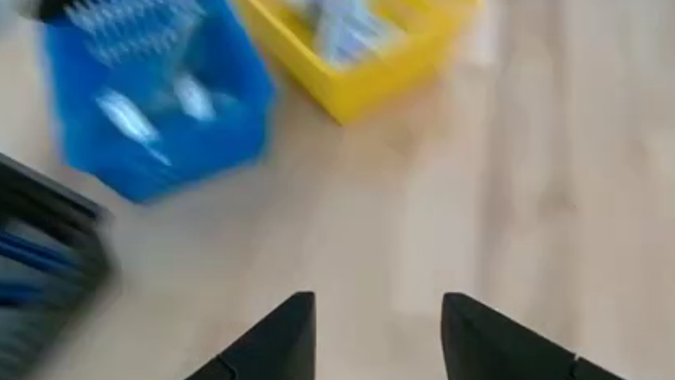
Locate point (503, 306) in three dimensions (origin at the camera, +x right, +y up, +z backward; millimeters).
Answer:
(85, -60, -267)

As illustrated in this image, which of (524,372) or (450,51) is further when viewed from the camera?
(450,51)

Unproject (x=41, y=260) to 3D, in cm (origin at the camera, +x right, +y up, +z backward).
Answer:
(-16.4, -3.9, -28.5)

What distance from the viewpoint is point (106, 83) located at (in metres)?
0.374

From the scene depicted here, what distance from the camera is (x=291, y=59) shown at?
1.097ft

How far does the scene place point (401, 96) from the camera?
355mm

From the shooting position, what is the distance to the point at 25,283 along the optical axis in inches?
11.13

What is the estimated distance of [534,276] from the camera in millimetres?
275

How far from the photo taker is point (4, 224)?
0.307 m

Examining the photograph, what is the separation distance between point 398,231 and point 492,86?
13.0 centimetres

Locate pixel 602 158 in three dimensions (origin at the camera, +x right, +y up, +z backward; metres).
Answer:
(0.159, 0.019, -0.317)

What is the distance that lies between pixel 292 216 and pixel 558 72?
0.207 m

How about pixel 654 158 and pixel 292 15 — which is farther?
pixel 292 15

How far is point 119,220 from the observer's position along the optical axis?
31.1 cm

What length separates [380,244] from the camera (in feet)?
0.958

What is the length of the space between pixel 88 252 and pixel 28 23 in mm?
278

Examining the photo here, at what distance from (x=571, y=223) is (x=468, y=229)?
5.8 centimetres

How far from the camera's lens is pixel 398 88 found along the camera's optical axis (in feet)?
1.127

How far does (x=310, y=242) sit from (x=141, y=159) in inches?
3.99

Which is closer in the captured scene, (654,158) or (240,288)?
(240,288)

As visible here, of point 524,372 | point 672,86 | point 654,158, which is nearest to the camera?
point 524,372

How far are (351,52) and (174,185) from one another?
0.144 metres

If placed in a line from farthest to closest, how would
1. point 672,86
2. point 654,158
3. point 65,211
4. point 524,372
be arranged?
1. point 672,86
2. point 654,158
3. point 65,211
4. point 524,372
